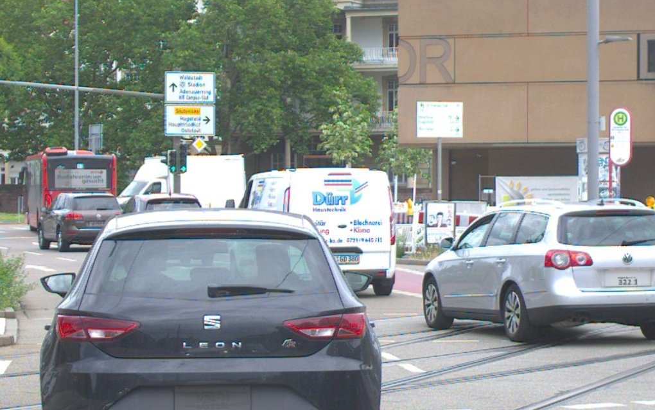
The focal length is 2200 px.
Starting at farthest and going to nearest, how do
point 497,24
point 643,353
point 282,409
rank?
point 497,24
point 643,353
point 282,409

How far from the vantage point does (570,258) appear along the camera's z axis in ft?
72.8

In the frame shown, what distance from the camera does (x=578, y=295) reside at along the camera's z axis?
2203 cm

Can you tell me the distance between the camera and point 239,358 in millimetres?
10229

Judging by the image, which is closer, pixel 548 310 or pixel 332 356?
pixel 332 356

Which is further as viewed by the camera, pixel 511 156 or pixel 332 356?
pixel 511 156

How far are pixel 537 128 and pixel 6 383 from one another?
1906 inches

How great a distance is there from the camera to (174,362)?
10.2 m

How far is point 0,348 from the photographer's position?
21.5 metres

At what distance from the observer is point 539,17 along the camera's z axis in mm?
65074

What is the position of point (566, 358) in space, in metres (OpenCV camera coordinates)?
(2.20, 1.40, 20.18)

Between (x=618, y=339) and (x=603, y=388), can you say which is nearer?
(x=603, y=388)

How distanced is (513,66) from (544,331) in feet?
142

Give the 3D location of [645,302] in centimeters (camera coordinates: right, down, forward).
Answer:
(318, 97, 2201)

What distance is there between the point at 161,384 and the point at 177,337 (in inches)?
9.1

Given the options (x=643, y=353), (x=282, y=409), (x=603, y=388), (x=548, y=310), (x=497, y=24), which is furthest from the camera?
(x=497, y=24)

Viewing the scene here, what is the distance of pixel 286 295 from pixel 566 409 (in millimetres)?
5665

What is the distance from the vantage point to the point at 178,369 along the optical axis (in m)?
10.2

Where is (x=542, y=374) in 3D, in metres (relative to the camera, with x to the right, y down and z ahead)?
(1.82, 1.42, 18.58)

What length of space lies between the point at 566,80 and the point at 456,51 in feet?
11.4

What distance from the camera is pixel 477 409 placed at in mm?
15505

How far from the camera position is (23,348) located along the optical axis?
73.1 feet

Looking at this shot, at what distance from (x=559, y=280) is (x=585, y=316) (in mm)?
522
